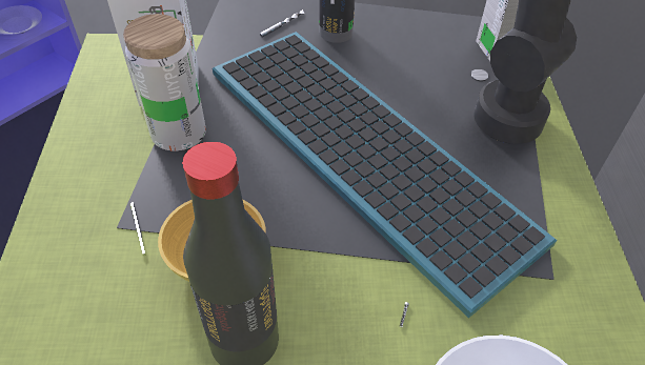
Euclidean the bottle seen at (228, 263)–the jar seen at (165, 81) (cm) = 27
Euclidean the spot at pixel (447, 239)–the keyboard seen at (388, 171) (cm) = 10
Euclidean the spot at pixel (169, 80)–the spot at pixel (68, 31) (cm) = 145
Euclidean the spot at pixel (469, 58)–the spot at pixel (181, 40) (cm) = 40
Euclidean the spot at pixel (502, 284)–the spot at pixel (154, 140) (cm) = 40
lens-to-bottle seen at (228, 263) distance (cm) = 38
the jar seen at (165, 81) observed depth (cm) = 58
